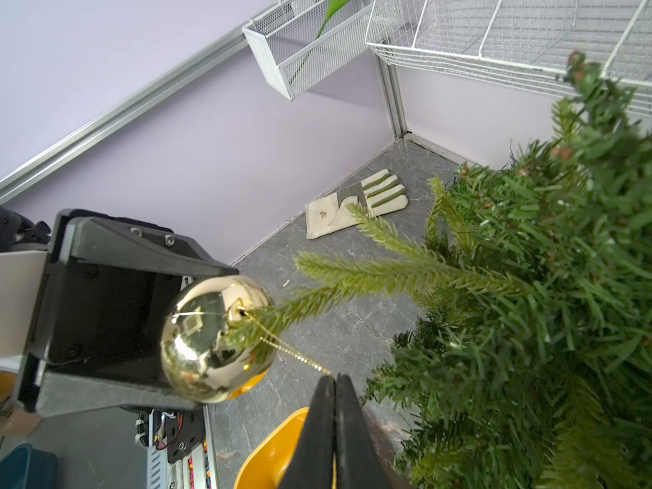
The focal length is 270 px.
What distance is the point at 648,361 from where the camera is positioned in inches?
3.86

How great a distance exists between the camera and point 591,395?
13.0cm

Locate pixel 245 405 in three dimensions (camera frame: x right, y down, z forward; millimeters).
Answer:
(-144, 267, 499)

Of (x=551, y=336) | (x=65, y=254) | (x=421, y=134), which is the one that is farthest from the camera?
(x=421, y=134)

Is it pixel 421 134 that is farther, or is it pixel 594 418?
pixel 421 134

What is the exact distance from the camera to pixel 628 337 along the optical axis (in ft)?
0.33

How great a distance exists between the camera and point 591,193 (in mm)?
81

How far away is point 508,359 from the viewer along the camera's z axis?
103mm

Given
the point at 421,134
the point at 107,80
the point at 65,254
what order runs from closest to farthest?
the point at 65,254, the point at 107,80, the point at 421,134

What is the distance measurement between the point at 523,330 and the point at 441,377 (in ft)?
0.13

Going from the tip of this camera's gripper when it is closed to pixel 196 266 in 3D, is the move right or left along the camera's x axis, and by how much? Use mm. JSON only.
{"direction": "left", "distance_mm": 72}

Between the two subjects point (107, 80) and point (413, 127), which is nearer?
point (107, 80)

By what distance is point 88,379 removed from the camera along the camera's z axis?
139 mm

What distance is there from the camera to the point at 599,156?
0.238 feet

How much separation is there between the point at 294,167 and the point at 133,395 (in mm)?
633

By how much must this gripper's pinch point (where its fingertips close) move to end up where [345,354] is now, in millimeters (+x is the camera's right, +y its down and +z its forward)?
(32, 129, 382)

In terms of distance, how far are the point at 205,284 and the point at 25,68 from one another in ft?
1.95

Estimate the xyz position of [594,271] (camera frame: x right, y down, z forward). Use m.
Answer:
(0.096, 0.009, 0.096)

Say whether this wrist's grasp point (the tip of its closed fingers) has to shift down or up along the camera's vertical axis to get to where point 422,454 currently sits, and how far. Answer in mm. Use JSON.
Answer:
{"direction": "down", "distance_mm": 65}

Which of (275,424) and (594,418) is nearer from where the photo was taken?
(594,418)

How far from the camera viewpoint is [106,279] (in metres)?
0.16

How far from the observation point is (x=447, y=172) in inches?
24.73

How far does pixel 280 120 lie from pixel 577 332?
0.65 m

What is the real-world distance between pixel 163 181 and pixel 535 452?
685 mm

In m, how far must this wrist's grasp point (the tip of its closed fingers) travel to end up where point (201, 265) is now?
0.10

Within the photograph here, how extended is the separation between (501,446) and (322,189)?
0.69m

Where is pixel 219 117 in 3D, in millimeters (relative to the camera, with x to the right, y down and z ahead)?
(-229, -255, 587)
